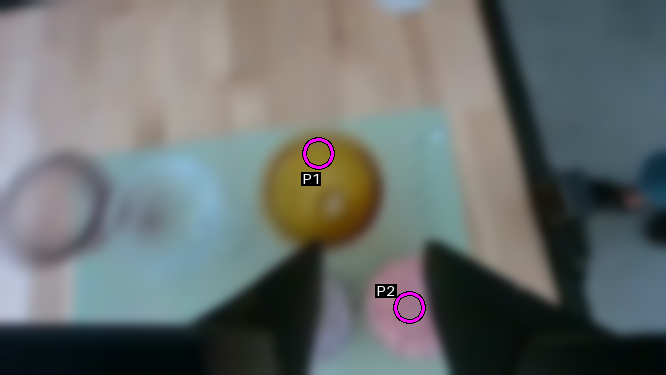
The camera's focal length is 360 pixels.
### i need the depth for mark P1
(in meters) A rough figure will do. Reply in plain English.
Looks like 0.20 metres.

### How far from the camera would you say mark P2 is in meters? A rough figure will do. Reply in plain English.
0.22 metres from the camera.

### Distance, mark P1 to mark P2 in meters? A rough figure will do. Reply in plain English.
About 0.11 metres.

